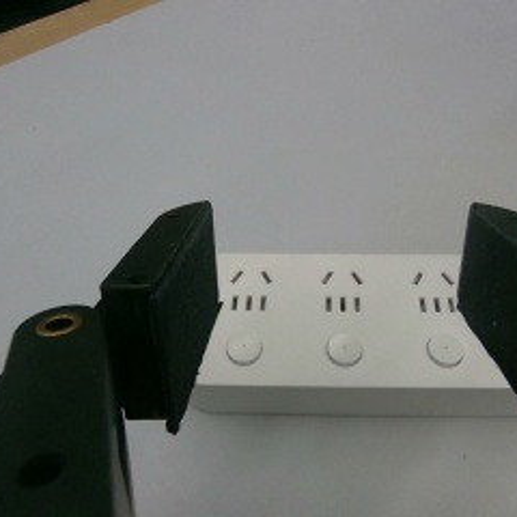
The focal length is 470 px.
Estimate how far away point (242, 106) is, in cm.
35.6
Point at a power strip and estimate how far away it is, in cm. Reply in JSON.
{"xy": [343, 339], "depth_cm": 20.1}
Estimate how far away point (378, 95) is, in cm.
36.0
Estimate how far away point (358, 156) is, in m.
0.32
